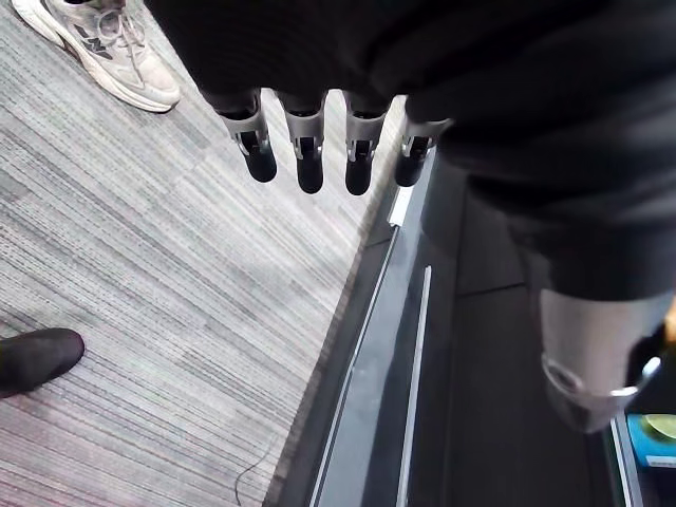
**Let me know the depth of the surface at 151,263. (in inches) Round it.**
around 21 in

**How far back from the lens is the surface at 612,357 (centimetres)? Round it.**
around 8 cm

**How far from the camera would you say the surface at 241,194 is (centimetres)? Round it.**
around 69 cm

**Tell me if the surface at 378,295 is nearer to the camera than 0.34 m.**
no

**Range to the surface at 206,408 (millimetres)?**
around 525 mm

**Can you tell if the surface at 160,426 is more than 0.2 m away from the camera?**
yes

